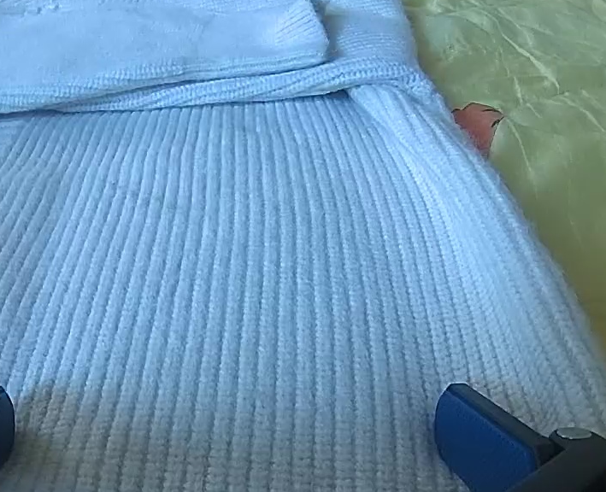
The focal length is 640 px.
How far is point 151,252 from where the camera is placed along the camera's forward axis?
7.18 inches

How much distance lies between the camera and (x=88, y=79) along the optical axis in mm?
250

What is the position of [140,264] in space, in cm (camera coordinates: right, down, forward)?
(-4.7, 0.5, 17.8)

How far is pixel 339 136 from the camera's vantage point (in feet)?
0.795

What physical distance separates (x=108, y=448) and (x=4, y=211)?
10.6cm

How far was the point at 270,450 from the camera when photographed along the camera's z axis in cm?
13.2

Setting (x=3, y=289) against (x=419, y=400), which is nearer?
(x=419, y=400)

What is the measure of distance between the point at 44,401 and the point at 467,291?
0.115 m

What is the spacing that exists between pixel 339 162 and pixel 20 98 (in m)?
0.138

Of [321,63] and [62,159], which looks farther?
[321,63]

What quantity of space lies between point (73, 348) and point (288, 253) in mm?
68

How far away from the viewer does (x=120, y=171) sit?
21.9cm

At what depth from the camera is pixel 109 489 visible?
0.394 ft

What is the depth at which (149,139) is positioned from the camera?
23.9 cm

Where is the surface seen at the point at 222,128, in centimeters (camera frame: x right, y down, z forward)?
(-3.1, -4.6, 24.4)

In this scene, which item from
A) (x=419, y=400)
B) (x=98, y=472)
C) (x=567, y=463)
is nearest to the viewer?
(x=567, y=463)

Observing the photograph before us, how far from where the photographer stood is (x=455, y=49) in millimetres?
336

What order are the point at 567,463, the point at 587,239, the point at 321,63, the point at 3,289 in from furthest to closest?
the point at 321,63 > the point at 587,239 > the point at 3,289 > the point at 567,463

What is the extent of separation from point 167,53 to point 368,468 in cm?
21.5

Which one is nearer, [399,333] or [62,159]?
[399,333]

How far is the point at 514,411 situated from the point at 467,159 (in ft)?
0.317

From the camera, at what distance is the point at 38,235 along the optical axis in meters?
0.187

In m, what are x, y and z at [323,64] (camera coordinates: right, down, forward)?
(0.009, -0.076, 0.258)
